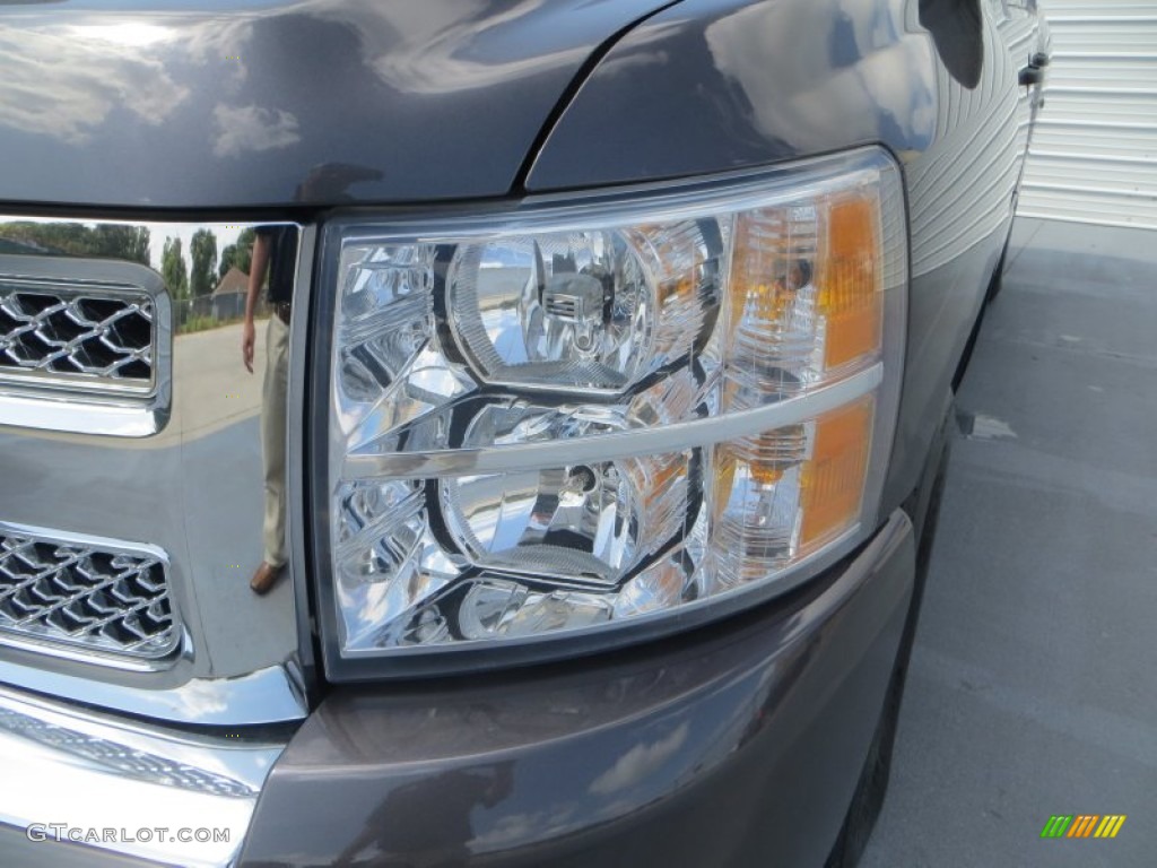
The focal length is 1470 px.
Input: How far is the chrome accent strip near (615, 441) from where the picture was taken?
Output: About 1.048 m.
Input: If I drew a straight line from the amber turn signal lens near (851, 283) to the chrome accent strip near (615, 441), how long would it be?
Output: Close to 0.221 m.
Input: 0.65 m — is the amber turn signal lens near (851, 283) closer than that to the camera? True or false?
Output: false
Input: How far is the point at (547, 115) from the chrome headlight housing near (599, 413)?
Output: ~0.214 m
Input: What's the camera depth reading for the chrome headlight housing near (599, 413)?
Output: I'd estimate 1.051 m.
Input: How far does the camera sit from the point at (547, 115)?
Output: Roughly 1.039 m from the viewpoint.
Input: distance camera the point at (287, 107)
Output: It's roughly 1.037 m from the lens.
